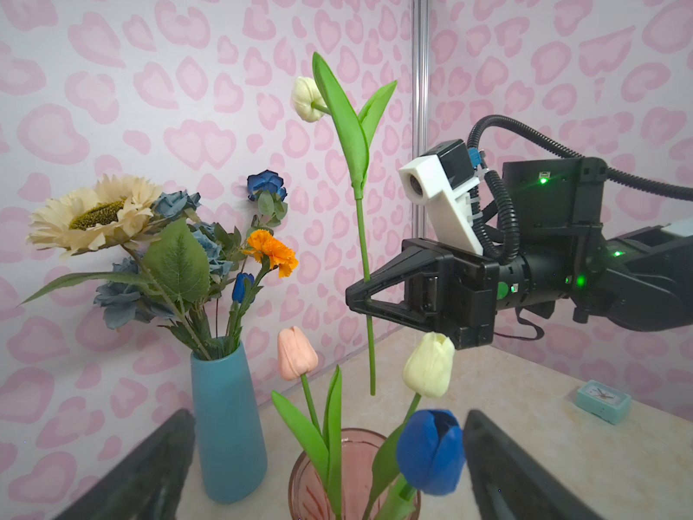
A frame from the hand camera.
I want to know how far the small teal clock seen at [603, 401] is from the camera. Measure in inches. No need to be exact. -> ~22 inches
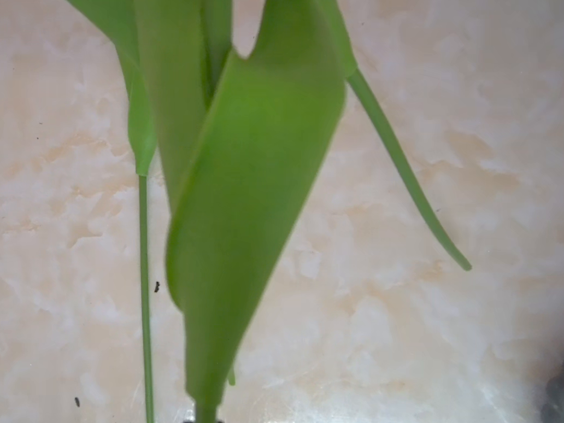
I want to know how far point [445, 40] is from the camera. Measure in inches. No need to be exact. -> ~10 inches
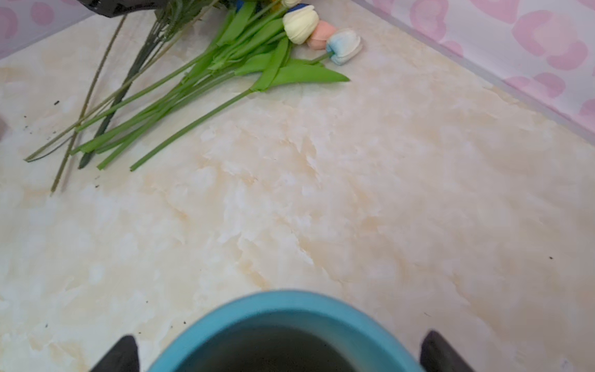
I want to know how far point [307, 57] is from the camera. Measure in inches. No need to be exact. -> ~17 inches
